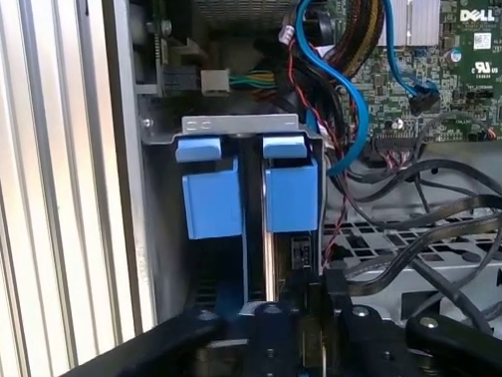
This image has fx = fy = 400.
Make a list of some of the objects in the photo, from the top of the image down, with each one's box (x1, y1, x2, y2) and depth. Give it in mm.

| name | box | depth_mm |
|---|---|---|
| blue plastic drive caddy | [263, 136, 319, 232] | 154 |
| blue plastic drive caddy | [175, 138, 243, 239] | 154 |

